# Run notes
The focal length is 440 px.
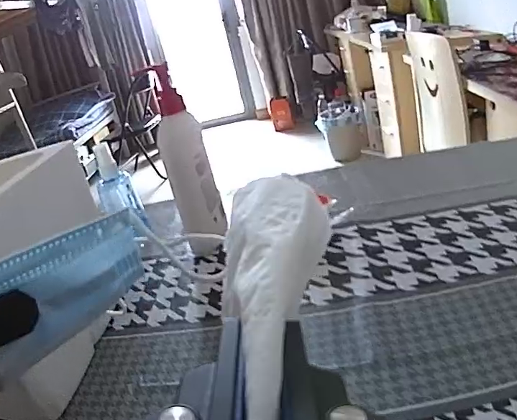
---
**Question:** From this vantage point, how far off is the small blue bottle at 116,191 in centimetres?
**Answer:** 48.2

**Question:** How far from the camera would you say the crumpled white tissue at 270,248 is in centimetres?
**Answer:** 13.4

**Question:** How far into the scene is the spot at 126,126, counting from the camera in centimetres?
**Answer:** 315.4

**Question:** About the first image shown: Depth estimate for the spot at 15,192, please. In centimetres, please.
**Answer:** 27.4

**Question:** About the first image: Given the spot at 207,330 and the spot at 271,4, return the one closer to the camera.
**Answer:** spot at 207,330

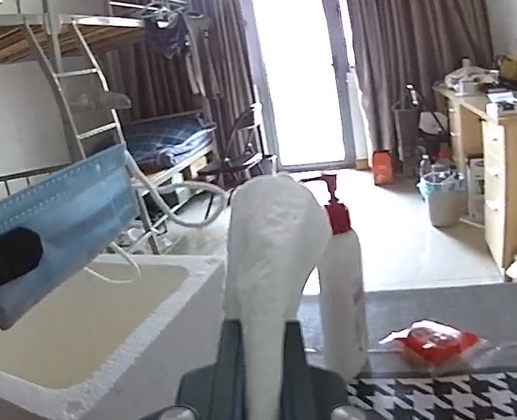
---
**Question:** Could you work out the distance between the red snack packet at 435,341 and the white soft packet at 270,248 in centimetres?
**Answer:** 32.4

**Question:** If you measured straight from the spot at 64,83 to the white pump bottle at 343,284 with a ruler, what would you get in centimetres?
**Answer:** 186.3

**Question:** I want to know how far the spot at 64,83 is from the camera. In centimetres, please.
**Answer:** 182.7

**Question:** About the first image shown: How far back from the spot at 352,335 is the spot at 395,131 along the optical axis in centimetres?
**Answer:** 161.4

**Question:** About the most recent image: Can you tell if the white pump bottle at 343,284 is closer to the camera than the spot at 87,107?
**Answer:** Yes.

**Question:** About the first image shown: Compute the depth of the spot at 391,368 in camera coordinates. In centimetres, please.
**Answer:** 26.6

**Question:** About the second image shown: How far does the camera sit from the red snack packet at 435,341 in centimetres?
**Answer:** 38.6

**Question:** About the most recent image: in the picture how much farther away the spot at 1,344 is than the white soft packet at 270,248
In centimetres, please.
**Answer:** 15.6

